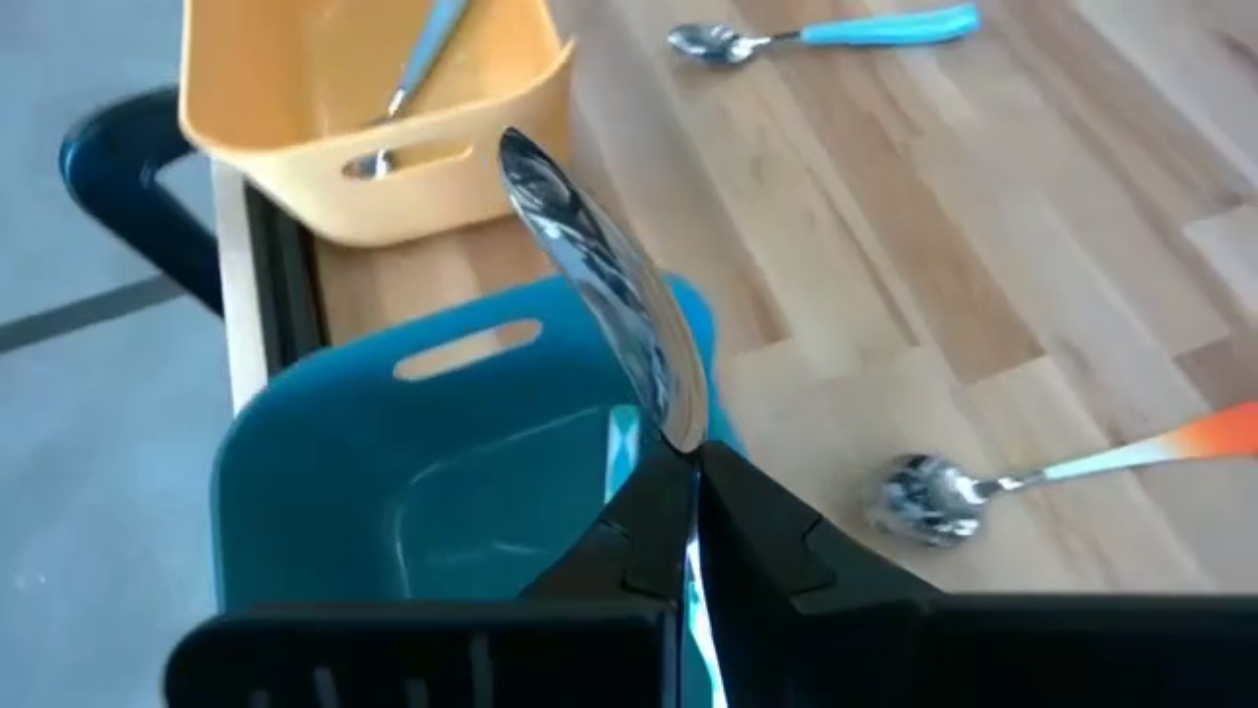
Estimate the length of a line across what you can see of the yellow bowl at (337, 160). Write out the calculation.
Actual size ≈ 13.3 cm
Edges: (181, 123), (565, 123)
Apparent size = 565 - 181 = 384 px
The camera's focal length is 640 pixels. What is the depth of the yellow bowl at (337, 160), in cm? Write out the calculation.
Distance from the camera = focal length * actual size / apparent size = 640 * 13.3 / 384 = 22.2 cm
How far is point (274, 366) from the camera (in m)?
0.240
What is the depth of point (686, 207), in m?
0.280
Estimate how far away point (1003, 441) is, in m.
0.231
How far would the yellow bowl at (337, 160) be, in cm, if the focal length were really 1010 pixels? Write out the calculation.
Distance from the camera = focal length * actual size / apparent size = 1010 * 13.3 / 384 = 35.0 cm
